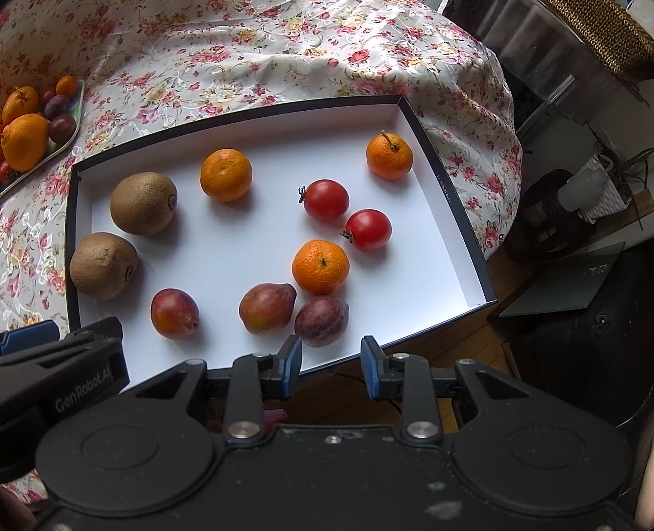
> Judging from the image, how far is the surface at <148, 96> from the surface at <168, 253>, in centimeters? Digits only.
19.8
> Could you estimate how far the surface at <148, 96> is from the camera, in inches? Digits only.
9.9
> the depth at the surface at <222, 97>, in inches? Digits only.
10.6
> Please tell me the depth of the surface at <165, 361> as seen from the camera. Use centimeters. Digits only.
19.6
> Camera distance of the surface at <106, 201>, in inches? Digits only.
8.5
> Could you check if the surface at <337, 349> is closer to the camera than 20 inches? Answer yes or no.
Yes.
